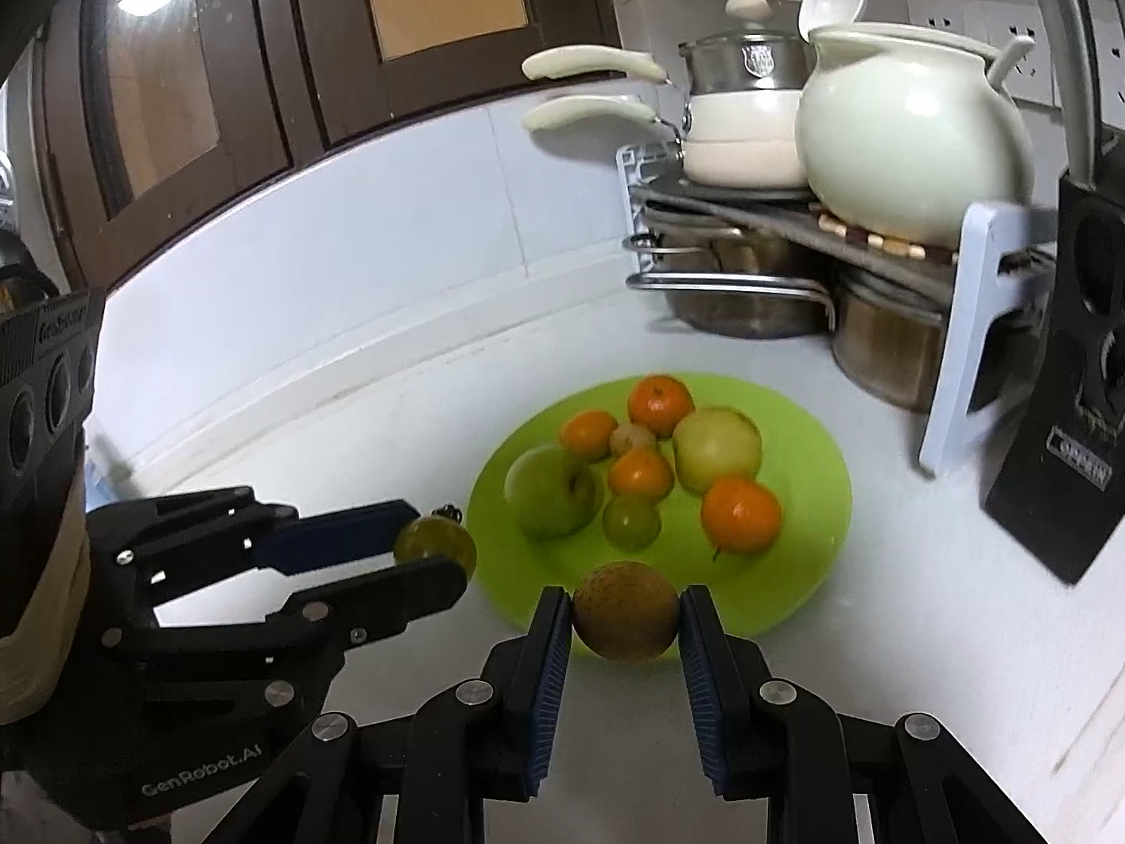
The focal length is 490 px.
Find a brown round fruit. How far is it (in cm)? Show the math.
Location: (623, 604)
Endpoints: (573, 611), (677, 611)
Size in the image = 677 − 573 = 104 px
Real size ≈ 2.4 cm
Distance from the camera = focal length × real size ÷ size in the image = 490 × 2.4 ÷ 104 = 11.3 cm
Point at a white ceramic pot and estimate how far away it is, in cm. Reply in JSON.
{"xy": [905, 134], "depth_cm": 17.1}
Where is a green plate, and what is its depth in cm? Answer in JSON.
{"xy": [760, 589], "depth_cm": 21.8}
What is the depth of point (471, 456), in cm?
35.5
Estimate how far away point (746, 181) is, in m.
0.331
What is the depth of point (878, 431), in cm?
30.6
